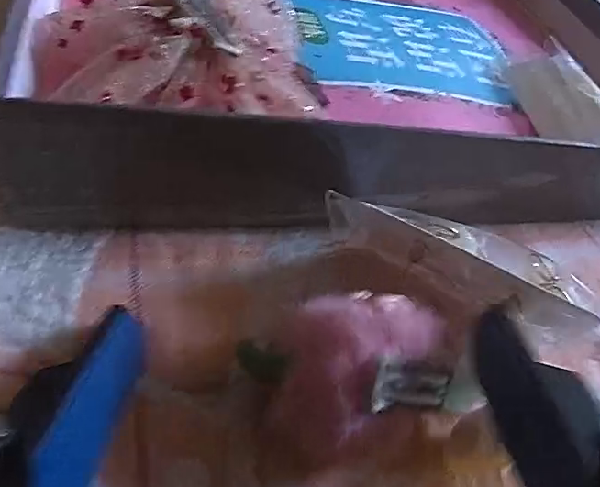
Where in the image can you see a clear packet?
[450,252]

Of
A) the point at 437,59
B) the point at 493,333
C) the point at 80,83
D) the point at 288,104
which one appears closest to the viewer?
the point at 493,333

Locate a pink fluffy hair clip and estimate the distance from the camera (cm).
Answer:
(350, 382), 9.9 cm

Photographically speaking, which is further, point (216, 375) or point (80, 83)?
point (80, 83)

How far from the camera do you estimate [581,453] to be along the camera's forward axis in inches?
2.80

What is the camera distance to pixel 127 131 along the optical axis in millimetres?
119

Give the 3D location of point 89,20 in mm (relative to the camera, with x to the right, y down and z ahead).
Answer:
(-64, -66, 154)

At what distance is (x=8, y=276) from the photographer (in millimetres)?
122

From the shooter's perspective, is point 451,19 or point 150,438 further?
point 451,19

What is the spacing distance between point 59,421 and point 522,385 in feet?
0.246

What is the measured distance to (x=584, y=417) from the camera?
7.7 centimetres

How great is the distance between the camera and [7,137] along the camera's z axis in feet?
0.370

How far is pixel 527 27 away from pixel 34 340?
12.68 inches

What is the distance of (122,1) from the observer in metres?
0.159

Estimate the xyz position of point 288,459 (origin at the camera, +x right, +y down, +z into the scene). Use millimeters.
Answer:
(-2, 47, 116)

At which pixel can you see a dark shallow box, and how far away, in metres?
(359, 164), 0.144 metres

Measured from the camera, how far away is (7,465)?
0.230 feet

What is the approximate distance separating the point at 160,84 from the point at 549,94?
0.174 meters

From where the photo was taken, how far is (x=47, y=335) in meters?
0.115

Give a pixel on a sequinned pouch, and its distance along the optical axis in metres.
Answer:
(165, 49), 0.151 metres
